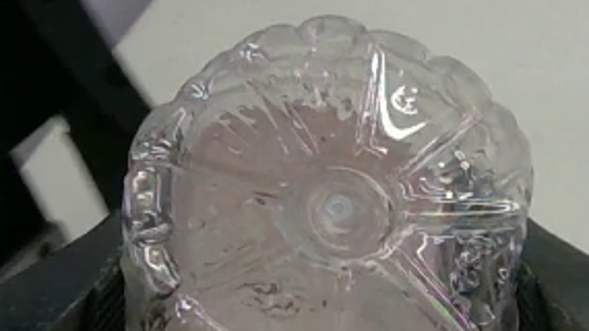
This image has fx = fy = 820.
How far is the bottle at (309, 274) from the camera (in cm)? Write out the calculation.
Actual span ≈ 4.7 cm
Edge pixels: (122, 256), (513, 295)
Span in pixels = √((513 − 122)² + (295 − 256)²) = 393 px
Depth = focal length × actual span ÷ span in pixels = 820 × 4.7 ÷ 393 = 9.8 cm
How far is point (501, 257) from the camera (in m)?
0.099
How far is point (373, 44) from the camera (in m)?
0.113
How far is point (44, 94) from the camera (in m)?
0.255
